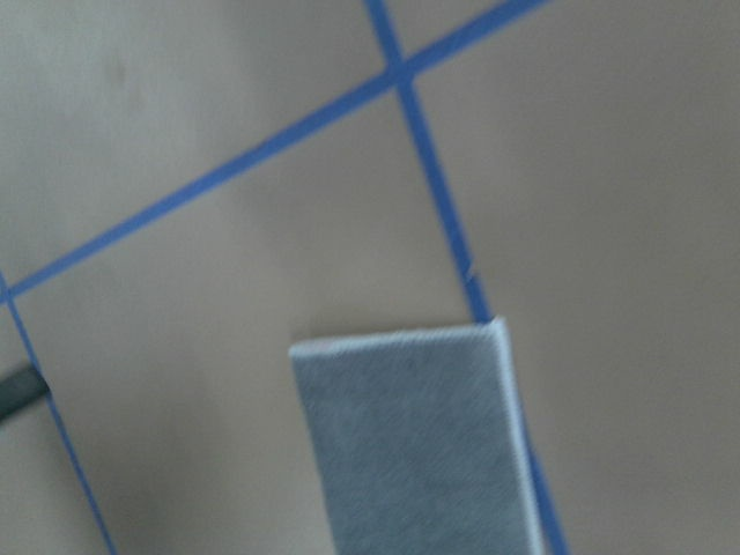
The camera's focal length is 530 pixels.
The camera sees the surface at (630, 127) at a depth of 240 mm.
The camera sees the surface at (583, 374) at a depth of 268 mm.
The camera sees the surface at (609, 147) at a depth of 245 mm.
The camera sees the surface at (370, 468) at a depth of 329 mm.
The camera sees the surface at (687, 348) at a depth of 246 mm.
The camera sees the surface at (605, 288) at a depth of 256 mm.
